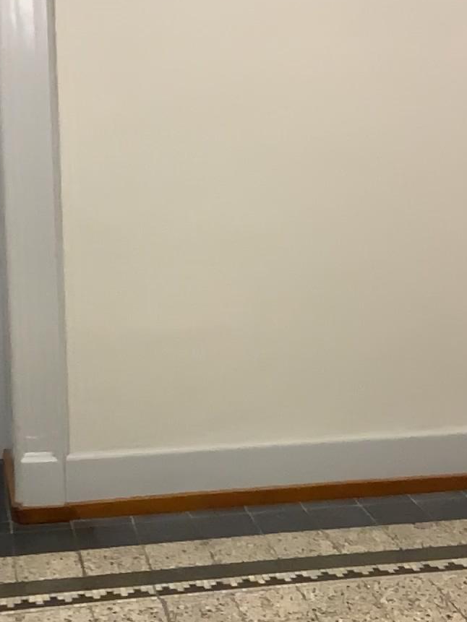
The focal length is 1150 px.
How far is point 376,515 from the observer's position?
12.9ft

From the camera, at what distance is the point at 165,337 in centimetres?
393

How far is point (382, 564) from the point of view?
3.54m

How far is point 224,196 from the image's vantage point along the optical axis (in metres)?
3.88

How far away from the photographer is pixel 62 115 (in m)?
3.69

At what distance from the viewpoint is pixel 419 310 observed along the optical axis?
413cm

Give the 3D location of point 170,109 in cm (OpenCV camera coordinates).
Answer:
(-21, -66, 378)

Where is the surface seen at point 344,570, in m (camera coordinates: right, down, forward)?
(0.33, 0.78, 3.50)

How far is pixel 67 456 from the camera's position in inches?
153

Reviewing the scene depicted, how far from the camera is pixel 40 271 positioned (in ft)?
12.3

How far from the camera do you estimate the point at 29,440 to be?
3.87m

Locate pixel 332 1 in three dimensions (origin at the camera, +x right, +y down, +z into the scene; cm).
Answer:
(33, -103, 383)
